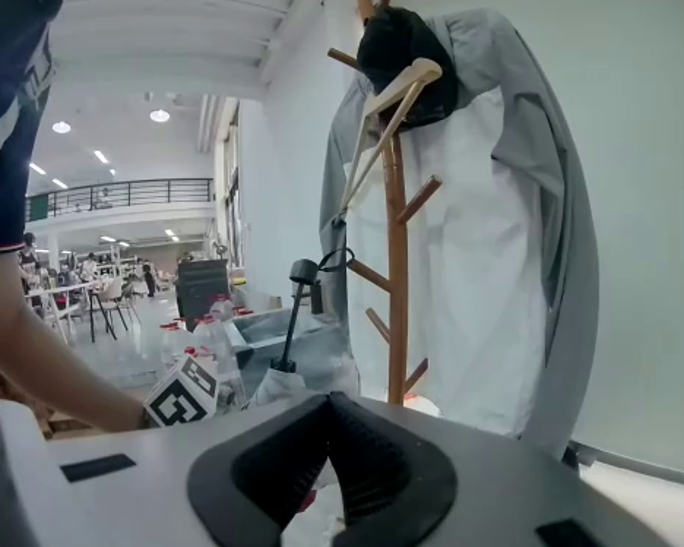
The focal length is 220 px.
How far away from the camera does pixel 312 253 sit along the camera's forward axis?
124.8 cm

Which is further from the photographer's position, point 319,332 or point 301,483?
point 319,332

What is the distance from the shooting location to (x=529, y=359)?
21.8 cm

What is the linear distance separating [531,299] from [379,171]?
0.351m

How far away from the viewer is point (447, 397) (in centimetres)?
31.3

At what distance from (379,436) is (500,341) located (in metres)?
0.257

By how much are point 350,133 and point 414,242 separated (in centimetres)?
30.1

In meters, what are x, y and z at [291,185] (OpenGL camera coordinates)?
(-0.332, 0.594, -1.401)

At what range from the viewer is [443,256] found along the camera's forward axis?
0.320m

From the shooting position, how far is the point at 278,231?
1674 millimetres

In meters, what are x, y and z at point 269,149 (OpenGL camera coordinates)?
(-0.606, 1.064, -1.705)

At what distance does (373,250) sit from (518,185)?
1.036 ft

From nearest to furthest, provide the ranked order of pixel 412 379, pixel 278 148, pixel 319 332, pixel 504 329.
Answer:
pixel 504 329
pixel 412 379
pixel 319 332
pixel 278 148

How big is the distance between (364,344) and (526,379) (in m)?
0.324

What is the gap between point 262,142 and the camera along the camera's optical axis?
185.2cm

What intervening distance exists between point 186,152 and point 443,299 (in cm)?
724.2

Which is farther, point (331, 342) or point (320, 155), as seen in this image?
point (320, 155)

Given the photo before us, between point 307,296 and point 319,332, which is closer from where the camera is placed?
point 319,332

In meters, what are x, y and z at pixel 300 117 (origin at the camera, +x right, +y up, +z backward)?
(-0.251, 0.986, -1.225)

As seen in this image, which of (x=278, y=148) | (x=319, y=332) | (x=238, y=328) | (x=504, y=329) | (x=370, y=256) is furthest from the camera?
(x=278, y=148)

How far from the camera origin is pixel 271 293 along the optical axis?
6.558ft

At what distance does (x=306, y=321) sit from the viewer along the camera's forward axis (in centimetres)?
106.9

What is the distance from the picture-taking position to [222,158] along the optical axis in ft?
16.194
